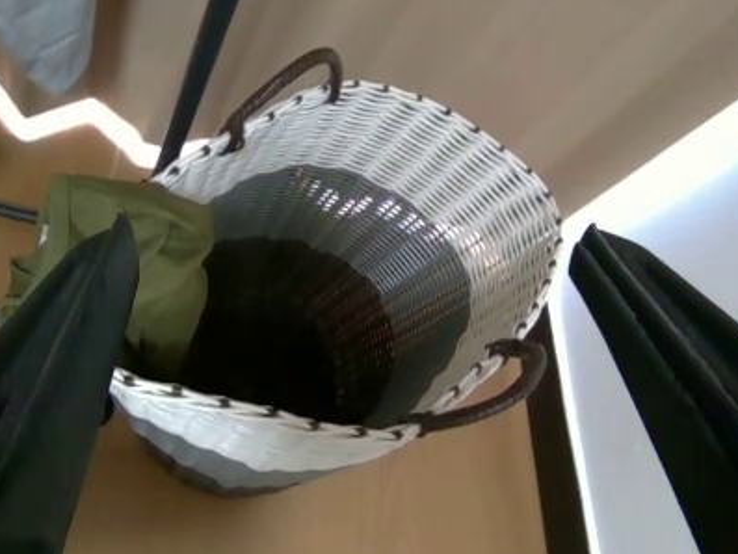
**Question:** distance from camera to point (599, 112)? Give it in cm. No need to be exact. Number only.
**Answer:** 99

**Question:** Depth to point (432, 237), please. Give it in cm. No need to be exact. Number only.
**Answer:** 80

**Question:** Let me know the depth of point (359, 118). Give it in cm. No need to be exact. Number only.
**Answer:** 67

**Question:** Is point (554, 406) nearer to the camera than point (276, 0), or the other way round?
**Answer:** point (276, 0)

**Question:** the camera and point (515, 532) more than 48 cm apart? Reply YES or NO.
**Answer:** YES

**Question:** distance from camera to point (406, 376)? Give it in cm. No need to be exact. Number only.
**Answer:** 79

